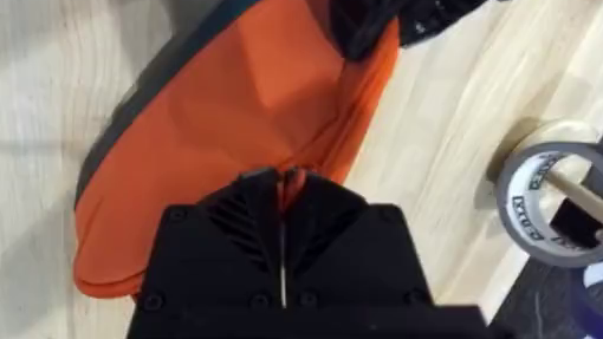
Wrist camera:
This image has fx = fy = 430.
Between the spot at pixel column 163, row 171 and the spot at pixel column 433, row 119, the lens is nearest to the spot at pixel column 163, row 171.
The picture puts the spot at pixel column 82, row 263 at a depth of 0.227 metres.
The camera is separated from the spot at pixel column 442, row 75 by 0.315 metres.
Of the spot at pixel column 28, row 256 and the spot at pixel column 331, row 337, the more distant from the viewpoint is the spot at pixel column 28, row 256.
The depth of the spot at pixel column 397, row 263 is 0.132 metres.
